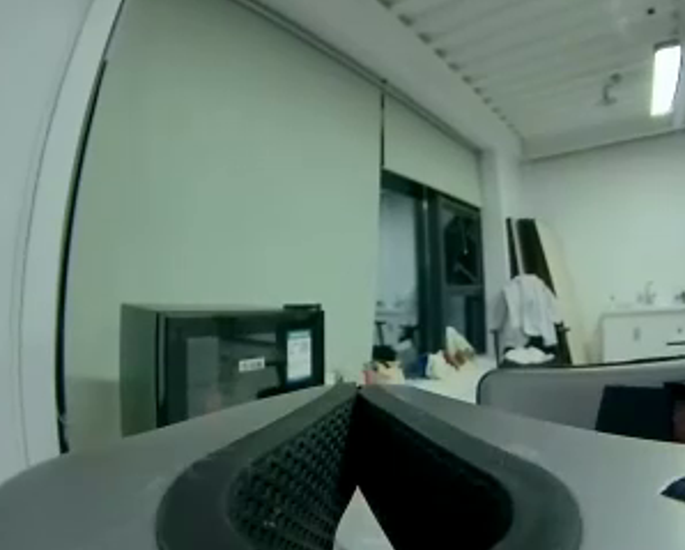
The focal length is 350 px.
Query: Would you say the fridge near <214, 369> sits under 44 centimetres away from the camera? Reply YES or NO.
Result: NO.
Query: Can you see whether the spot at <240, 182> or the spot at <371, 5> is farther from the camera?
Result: spot at <371, 5>
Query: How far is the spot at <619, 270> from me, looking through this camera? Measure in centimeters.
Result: 328
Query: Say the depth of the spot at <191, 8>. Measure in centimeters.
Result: 128
